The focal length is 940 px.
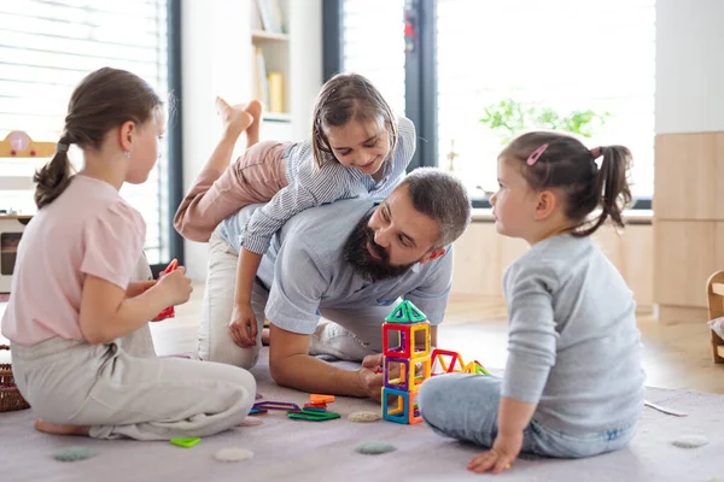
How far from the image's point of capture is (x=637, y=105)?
4.04 m

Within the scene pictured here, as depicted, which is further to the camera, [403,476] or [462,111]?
[462,111]

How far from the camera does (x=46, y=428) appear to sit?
5.89 feet

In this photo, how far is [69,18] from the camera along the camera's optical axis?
434 centimetres

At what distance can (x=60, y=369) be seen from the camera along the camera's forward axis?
1.67 m

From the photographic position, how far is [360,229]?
206 centimetres

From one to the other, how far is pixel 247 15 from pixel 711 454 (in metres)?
3.48

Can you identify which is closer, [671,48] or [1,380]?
[1,380]

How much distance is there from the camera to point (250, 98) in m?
4.64

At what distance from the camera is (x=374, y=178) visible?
229 centimetres

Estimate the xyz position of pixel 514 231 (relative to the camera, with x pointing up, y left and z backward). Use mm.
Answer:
(15, -256, -1572)

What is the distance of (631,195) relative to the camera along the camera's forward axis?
5.10 feet

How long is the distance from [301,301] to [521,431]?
72cm

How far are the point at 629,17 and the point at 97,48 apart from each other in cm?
244

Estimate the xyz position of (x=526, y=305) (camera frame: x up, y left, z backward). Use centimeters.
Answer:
(-10, -26, -146)

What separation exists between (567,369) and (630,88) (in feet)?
9.17

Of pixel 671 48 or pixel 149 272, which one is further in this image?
pixel 671 48

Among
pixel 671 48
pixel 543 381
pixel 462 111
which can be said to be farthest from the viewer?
pixel 462 111

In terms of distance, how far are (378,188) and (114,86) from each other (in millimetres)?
785

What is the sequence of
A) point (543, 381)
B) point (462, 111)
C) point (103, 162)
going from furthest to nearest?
1. point (462, 111)
2. point (103, 162)
3. point (543, 381)

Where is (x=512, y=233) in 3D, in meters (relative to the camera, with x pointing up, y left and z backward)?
(0.01, -0.25, -1.58)

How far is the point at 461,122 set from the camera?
15.0ft

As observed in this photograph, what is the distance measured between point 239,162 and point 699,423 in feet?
4.51
